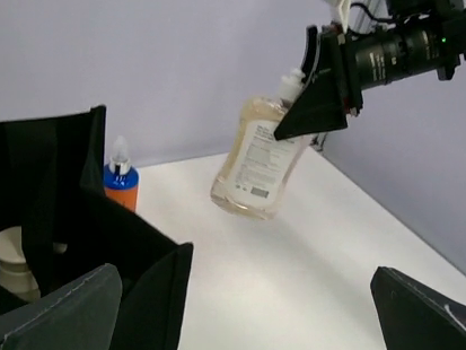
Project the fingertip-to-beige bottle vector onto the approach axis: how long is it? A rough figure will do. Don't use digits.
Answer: five inches
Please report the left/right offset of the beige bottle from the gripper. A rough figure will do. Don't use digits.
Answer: left by eight inches
